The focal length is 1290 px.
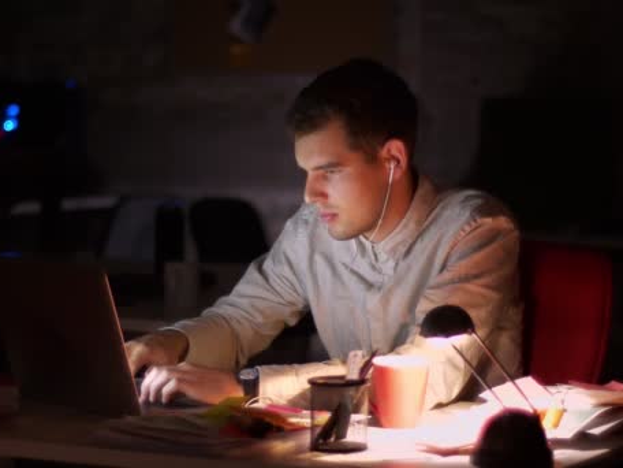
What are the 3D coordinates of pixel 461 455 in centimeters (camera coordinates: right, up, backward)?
(23, -34, -201)

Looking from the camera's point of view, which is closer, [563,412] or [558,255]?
[563,412]

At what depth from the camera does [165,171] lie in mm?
7227

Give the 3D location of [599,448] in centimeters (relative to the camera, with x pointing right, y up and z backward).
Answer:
(46, -34, -207)

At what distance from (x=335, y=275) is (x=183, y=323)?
352 mm

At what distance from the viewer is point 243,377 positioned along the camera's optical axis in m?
2.44

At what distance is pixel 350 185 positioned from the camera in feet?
8.70

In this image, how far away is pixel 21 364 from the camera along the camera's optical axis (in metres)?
2.43

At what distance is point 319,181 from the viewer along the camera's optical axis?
2.63 metres

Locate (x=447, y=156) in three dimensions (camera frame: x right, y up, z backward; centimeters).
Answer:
(68, 38, -647)

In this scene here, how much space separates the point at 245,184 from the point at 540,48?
1.76 meters

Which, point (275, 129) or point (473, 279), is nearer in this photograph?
point (473, 279)

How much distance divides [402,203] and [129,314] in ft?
3.19

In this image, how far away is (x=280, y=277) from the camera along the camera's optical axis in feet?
9.72

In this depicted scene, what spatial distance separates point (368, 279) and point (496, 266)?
34cm

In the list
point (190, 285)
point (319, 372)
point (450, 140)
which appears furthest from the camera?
point (450, 140)

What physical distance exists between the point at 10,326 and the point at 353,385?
0.70m

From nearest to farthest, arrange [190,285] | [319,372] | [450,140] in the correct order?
[319,372], [190,285], [450,140]

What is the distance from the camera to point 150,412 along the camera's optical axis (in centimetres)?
232

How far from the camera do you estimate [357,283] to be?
110 inches

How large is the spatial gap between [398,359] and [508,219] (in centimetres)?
53

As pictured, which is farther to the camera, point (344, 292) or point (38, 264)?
point (344, 292)

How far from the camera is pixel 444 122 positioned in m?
6.48
